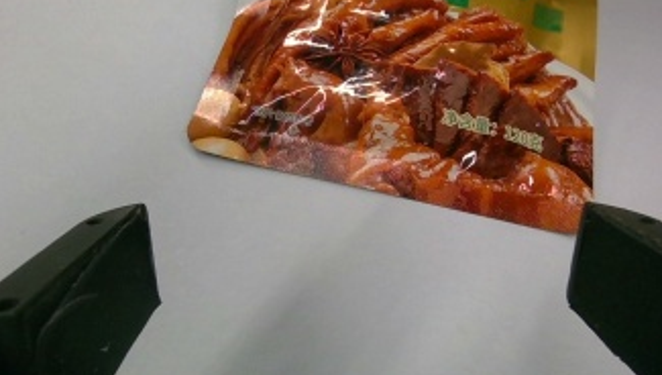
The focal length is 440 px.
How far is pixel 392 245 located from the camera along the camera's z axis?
16.6 cm

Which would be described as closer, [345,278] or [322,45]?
[345,278]

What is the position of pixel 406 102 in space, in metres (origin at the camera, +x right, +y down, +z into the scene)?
(0.031, -0.035, 0.183)

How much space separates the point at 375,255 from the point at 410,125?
0.06 m

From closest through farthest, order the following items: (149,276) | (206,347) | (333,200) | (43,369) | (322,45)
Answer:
(43,369), (149,276), (206,347), (333,200), (322,45)

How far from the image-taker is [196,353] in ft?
0.47

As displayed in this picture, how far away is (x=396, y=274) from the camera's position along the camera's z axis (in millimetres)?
161

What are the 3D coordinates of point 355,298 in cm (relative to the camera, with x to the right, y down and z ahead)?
(0.8, 3.9, 15.6)

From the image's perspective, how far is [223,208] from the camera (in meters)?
0.17

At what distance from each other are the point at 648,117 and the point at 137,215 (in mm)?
213

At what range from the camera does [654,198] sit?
0.587 ft

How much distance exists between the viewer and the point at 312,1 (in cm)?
20.6

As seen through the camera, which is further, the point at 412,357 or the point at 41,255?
the point at 412,357

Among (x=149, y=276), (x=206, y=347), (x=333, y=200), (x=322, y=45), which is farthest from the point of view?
(x=322, y=45)

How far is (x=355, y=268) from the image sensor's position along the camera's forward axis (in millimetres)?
161

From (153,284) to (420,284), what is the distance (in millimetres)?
98

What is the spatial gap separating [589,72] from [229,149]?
0.547 ft

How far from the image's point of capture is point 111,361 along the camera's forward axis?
76 mm

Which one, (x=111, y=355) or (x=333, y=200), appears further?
(x=333, y=200)

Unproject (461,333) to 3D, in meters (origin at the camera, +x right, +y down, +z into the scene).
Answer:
(0.045, 0.050, 0.152)

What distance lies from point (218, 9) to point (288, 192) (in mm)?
108

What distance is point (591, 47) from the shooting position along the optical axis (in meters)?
0.21
